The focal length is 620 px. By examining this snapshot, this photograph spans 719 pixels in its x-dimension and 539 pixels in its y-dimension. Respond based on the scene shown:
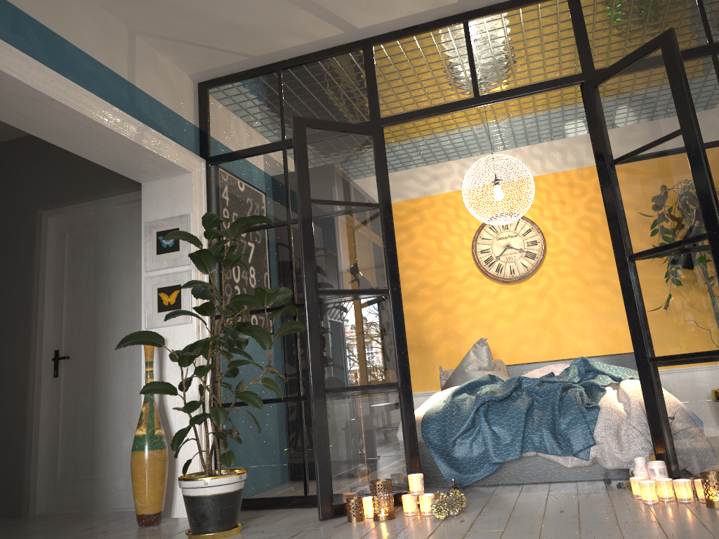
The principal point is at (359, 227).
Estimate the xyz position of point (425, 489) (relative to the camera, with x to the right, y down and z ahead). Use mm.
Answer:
(422, 1688, 3993)

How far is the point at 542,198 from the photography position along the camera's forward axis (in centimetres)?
633

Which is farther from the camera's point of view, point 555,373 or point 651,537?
point 555,373

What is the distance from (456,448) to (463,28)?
2.70m

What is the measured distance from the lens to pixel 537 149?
21.2 feet

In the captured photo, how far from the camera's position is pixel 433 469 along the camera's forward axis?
402cm

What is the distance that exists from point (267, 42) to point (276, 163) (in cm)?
83

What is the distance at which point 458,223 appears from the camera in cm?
655

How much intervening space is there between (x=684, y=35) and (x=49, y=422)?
200 inches

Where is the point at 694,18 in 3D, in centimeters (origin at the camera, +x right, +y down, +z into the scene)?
(196, -122, 365)

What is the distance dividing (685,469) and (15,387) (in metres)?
4.54

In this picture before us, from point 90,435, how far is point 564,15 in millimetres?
4393

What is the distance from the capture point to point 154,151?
395cm

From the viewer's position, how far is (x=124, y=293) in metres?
4.75

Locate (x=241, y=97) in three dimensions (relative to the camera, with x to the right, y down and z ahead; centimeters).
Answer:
(-87, -95, 454)

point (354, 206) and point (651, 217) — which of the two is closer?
point (651, 217)

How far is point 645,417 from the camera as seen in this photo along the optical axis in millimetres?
3624

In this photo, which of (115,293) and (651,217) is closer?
(651,217)

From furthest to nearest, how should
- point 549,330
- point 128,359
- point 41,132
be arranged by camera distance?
point 549,330
point 128,359
point 41,132

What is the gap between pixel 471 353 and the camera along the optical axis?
17.6ft

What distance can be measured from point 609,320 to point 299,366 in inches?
132

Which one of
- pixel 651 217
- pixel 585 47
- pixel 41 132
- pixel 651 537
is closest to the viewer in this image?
pixel 651 537

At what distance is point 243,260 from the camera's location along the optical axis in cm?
424
